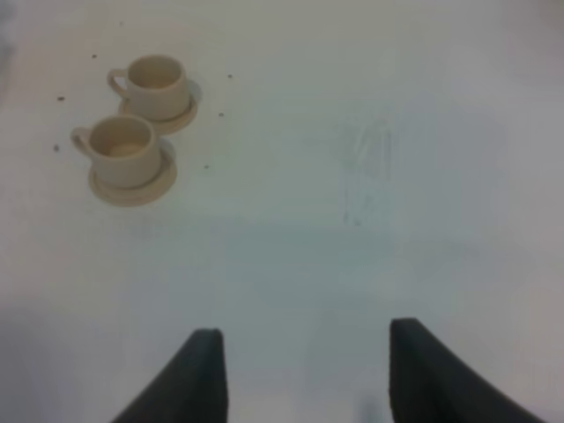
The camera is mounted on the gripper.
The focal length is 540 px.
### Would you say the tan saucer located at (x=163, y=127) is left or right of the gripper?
left

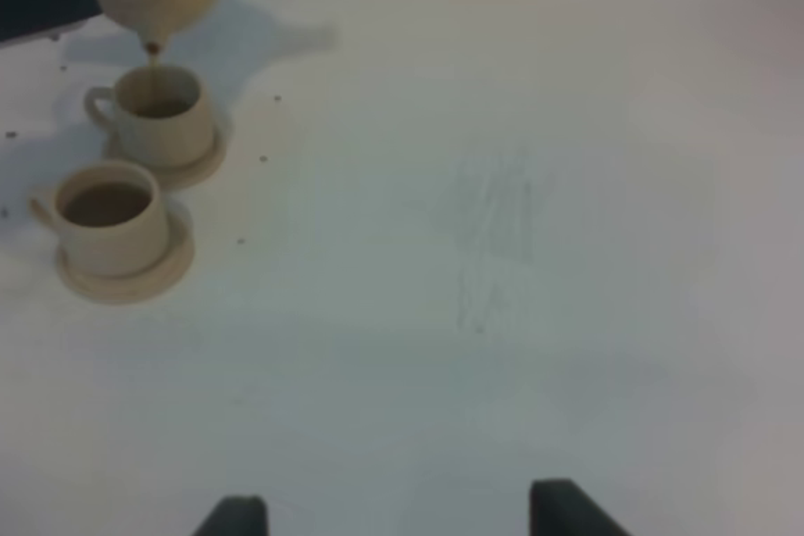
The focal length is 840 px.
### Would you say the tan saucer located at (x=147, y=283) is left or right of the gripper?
left

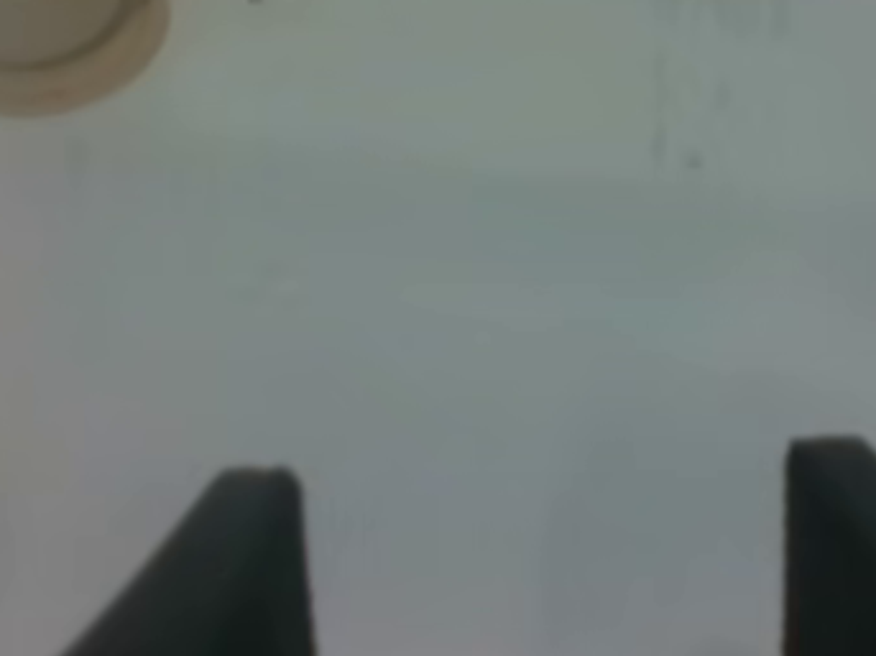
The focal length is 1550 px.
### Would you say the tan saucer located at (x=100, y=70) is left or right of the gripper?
left

